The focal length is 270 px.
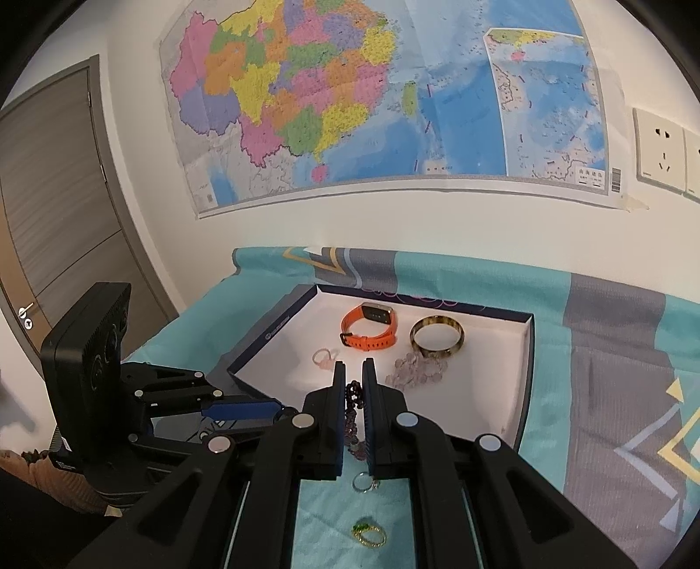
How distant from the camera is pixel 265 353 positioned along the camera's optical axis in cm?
32.0

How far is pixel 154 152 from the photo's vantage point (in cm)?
63.8

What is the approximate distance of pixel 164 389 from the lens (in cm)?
16.2

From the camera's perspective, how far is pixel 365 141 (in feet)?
1.047

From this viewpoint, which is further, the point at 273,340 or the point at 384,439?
the point at 273,340

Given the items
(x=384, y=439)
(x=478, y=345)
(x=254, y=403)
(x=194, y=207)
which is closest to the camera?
(x=384, y=439)

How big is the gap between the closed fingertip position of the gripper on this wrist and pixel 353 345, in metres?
0.175

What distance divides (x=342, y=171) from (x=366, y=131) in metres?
0.075

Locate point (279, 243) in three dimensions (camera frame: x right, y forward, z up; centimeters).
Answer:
(-15.0, 54.0, 12.5)

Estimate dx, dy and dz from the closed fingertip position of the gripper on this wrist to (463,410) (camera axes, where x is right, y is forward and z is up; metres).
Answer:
(0.098, 0.081, -0.059)

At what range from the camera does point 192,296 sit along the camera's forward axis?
3.704 ft

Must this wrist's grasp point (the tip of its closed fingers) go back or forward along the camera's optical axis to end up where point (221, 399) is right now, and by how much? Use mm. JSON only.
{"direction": "forward", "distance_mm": 40}

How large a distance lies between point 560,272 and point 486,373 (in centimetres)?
17.2

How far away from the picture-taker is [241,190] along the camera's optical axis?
0.512 m

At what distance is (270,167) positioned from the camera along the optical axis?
17.08 inches

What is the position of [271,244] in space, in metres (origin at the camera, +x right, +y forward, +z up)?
(-0.175, 0.556, 0.128)

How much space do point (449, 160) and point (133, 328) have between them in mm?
1538

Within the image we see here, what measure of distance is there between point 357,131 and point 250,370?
34.2 centimetres

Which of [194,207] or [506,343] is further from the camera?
[194,207]

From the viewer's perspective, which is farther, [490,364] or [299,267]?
[299,267]

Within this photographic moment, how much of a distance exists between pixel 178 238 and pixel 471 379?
1.058 m

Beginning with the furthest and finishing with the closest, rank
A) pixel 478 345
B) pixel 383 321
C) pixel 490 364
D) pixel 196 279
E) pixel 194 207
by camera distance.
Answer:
pixel 196 279 > pixel 194 207 > pixel 383 321 > pixel 478 345 > pixel 490 364

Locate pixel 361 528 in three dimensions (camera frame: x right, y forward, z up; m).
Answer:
(0.007, 0.146, -0.166)

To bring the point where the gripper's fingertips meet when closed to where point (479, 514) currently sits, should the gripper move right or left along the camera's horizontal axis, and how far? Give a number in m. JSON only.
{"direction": "right", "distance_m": 0.033}

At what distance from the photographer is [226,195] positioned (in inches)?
21.59

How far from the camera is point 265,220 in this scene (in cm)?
52.4

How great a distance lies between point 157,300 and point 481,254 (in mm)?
1513
